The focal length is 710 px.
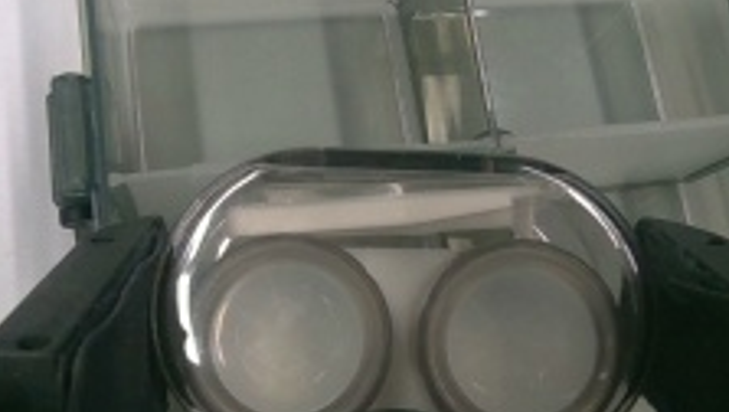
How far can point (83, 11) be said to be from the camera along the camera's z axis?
11.3cm

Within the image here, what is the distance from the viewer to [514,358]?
0.251 feet

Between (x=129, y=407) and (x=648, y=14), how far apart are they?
157 mm

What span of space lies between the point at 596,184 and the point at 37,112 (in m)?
0.12

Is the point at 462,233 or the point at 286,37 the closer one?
the point at 462,233

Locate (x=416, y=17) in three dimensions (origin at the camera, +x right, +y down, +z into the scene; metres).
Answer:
(0.011, -0.040, 0.152)

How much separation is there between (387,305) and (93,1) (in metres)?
0.07

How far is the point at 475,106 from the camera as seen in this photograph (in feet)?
0.41

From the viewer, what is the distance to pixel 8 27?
0.15 meters

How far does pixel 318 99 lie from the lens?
160 mm

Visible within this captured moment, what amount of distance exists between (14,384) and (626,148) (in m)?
0.11

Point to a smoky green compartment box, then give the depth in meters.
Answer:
[135, 34], 0.155 meters

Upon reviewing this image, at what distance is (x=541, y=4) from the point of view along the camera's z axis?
0.17m

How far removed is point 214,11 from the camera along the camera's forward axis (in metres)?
0.15

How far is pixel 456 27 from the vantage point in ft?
0.43

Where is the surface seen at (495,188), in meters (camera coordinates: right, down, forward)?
(0.015, -0.002, 0.083)

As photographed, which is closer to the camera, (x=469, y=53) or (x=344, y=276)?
(x=344, y=276)

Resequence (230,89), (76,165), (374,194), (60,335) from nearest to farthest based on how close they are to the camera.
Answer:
1. (60,335)
2. (374,194)
3. (76,165)
4. (230,89)
